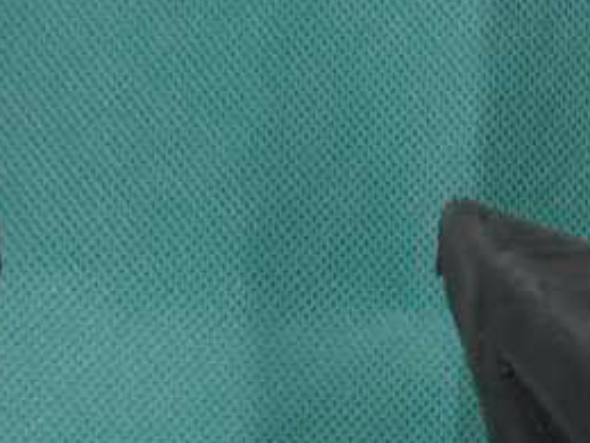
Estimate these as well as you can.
1. Seen from the camera, which is farther off, pixel (559, 350) or pixel (171, 14)?
Pixel (171, 14).
2. How far would I have to move to get from pixel (339, 166) to pixel (357, 400) in a straight line?
About 3.7 cm, straight-line.
3. Looking at this photo, what's the depth of pixel (339, 166)?
It's roughly 23.5 cm from the lens.
4. distance from pixel (96, 282) to pixel (171, 14)?
That's roughly 4.4 cm.
5. Give the depth of pixel (96, 282) relative to the camera.
22.7 cm or so.
